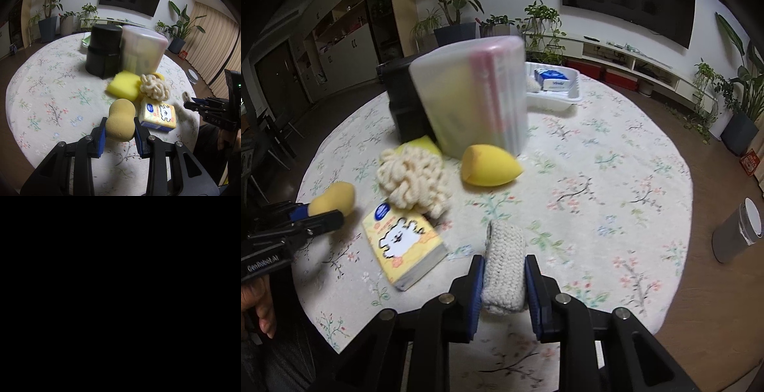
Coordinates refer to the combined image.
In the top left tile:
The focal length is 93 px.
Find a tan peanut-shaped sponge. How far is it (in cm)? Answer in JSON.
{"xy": [121, 120], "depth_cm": 9.5}
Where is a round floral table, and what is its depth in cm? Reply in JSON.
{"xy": [45, 90], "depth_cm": 15.3}
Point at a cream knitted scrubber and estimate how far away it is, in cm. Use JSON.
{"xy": [155, 87], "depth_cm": 14.2}
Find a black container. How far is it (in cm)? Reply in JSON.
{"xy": [102, 51], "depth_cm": 17.2}
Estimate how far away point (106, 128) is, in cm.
9.4
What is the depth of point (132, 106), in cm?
11.3
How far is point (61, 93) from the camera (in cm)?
16.1
